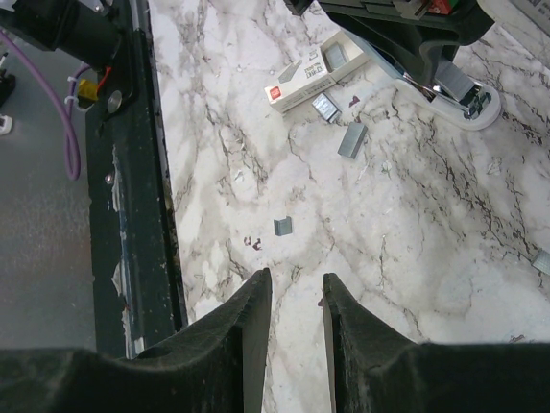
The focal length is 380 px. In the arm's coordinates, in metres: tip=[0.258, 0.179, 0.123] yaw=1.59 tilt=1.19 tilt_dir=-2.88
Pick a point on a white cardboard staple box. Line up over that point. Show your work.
White cardboard staple box: at (338, 57)
Spot straight below the gripper: (391, 299)
Offset right in the image ≈ -0.025 m
Offset up in the image ≈ 0.186 m
Image right, in the arm's axes = (cos(yaw), sin(yaw)) = (cos(1.59), sin(1.59)) = (-0.019, 1.000)
Image up, in the arm's axes = (-sin(yaw), cos(yaw)) = (-1.000, -0.019)
Move = offset right · image right + offset up · image up = -0.025 · (-0.019, 1.000) + 0.186 · (-1.000, -0.019) = (-0.186, -0.029) m
Target = tip + move = (0.258, 0.179) + (-0.186, -0.029) = (0.072, 0.150) m
Distance to move = √((-0.186)² + (-0.029)²) = 0.188 m
Lined up already (within 0.02 m)? 0.188 ≥ 0.02, so no
